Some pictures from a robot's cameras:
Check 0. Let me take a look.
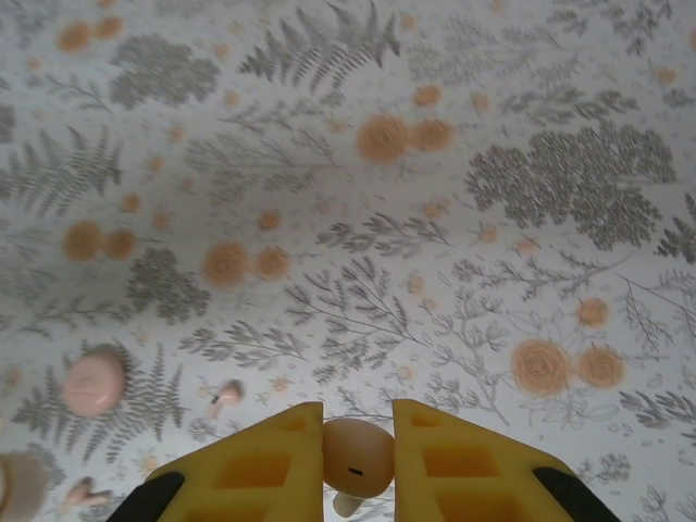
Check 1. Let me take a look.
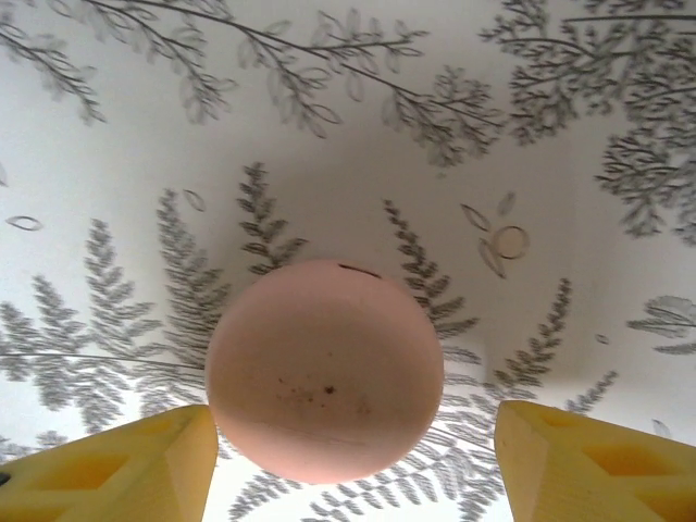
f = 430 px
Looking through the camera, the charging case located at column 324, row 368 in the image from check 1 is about 7.9 cm away.
